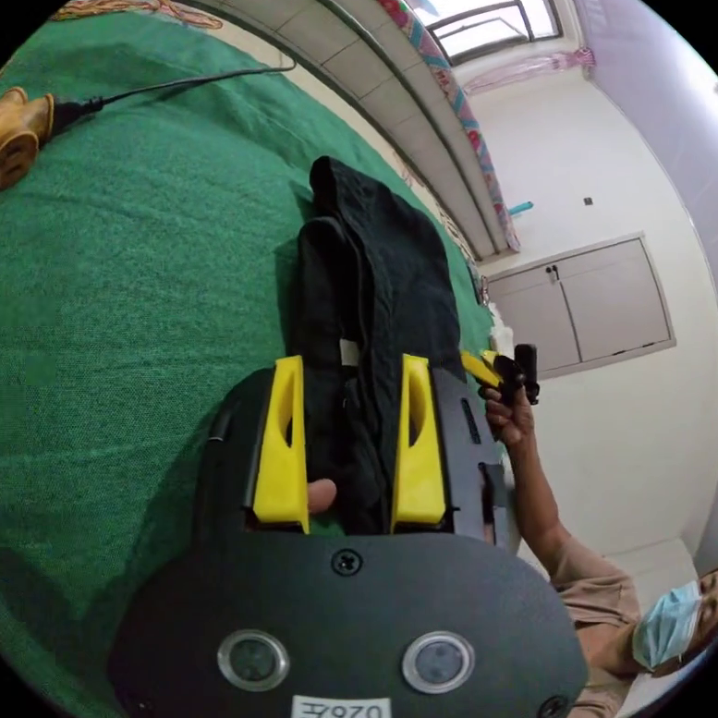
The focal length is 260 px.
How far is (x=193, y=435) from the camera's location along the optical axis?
11.1 cm

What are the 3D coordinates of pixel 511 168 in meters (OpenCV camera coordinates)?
(1.664, -2.078, 2.093)

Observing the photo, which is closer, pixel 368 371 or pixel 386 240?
pixel 368 371

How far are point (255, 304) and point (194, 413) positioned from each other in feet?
0.256

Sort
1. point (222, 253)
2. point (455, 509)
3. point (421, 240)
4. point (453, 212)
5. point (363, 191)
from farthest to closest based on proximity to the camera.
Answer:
point (453, 212), point (421, 240), point (363, 191), point (222, 253), point (455, 509)

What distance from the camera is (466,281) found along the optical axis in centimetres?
78.1

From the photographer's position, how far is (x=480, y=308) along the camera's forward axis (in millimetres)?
915

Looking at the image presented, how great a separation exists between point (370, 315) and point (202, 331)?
116 millimetres

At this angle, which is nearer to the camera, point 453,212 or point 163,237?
point 163,237

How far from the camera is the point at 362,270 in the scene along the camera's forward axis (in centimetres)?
19.2

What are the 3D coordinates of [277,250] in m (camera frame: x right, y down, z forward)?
(-0.061, -0.082, 0.181)

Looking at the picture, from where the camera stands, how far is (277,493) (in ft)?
0.215

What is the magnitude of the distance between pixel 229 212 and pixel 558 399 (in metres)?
2.677

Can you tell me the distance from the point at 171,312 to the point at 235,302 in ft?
0.133

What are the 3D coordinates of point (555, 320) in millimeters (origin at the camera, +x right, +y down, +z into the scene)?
(1838, -369, 2006)

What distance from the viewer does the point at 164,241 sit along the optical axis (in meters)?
0.114

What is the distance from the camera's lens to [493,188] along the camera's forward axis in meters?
1.320

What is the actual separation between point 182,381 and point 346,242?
0.151 metres

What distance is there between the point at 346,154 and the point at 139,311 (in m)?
0.350

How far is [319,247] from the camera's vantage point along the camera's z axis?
183 millimetres

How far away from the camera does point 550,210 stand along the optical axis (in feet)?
6.331

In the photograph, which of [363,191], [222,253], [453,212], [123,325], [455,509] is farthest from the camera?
[453,212]

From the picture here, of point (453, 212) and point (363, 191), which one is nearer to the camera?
point (363, 191)
